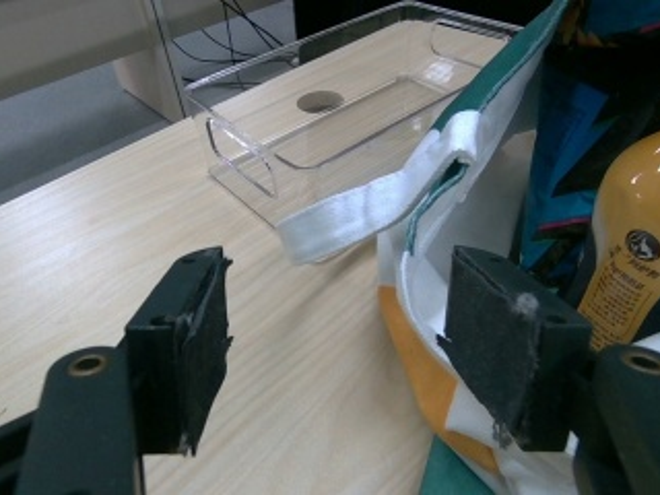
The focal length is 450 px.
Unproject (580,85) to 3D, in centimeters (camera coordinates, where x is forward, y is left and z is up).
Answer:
(19.2, -10.4, 6.8)

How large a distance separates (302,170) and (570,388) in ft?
0.635

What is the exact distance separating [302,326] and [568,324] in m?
0.212

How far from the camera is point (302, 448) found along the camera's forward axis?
0.222 metres

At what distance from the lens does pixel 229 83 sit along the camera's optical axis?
35.5 centimetres

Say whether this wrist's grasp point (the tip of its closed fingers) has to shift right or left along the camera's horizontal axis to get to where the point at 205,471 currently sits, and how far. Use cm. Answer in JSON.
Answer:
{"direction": "left", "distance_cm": 6.4}

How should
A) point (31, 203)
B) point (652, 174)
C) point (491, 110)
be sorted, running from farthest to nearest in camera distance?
1. point (31, 203)
2. point (491, 110)
3. point (652, 174)

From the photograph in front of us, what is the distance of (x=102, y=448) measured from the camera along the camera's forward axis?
0.049 meters

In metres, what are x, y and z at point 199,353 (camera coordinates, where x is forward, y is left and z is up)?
(0.076, 0.023, -0.018)

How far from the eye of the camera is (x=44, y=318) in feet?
0.923

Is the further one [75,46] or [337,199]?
[75,46]

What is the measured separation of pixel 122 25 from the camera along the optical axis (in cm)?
137.6

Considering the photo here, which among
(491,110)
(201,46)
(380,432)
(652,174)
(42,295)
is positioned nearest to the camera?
(652,174)

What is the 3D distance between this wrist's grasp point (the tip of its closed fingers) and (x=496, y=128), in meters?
0.108

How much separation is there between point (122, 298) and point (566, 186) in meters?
0.266

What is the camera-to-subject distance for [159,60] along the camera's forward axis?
1538 mm

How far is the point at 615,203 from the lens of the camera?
16.2 centimetres

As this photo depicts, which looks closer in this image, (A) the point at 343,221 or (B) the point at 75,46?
(A) the point at 343,221

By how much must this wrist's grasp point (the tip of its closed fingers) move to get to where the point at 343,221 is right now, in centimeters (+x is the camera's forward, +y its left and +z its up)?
(7.9, -0.3, 1.9)

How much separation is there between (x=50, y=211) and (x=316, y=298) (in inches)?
9.62

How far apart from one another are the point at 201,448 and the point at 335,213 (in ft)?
0.452

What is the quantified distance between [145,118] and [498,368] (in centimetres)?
195.4

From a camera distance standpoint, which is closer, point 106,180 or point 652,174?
point 652,174

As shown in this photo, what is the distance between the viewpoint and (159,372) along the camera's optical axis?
0.069m

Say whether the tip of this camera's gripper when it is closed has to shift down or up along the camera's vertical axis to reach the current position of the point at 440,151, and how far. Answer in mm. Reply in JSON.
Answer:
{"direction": "up", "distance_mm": 42}

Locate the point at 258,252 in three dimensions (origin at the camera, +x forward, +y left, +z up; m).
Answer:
(0.318, 0.051, -0.004)

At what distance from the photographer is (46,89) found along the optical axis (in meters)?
2.013
